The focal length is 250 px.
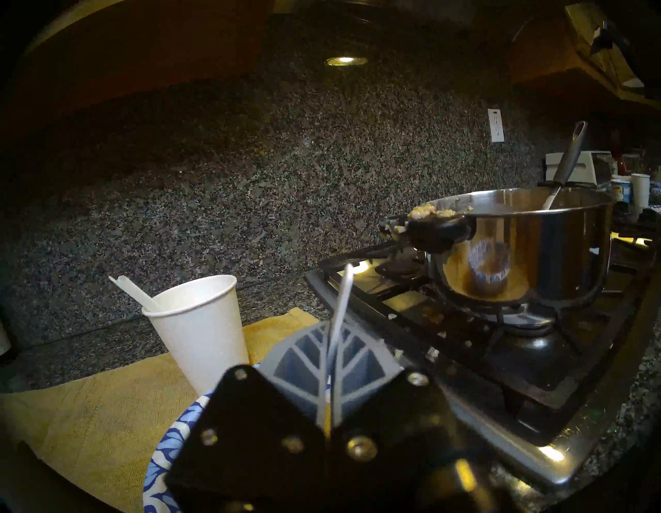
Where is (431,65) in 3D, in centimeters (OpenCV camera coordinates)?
(28.9, -54.5, 63.4)

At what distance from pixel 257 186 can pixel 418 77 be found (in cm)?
53.5

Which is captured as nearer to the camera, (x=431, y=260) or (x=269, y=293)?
(x=431, y=260)

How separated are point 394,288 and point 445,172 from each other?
53.1 cm

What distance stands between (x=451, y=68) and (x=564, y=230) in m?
0.770

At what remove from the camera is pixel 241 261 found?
0.552 m

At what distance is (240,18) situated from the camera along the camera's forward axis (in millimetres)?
303

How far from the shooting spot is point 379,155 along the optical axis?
24.67 inches

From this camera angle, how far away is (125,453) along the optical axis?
6.40 inches

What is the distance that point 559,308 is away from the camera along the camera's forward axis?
18.5 centimetres

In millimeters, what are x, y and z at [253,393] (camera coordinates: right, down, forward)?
(-22, 40, 71)

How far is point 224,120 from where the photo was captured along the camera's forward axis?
1.600 feet

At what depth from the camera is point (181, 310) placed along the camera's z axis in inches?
7.25

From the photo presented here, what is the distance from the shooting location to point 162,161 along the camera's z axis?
46.0 cm

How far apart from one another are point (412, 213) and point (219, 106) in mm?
495

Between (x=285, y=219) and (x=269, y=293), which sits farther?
(x=285, y=219)

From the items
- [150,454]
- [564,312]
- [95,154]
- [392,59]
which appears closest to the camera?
[150,454]
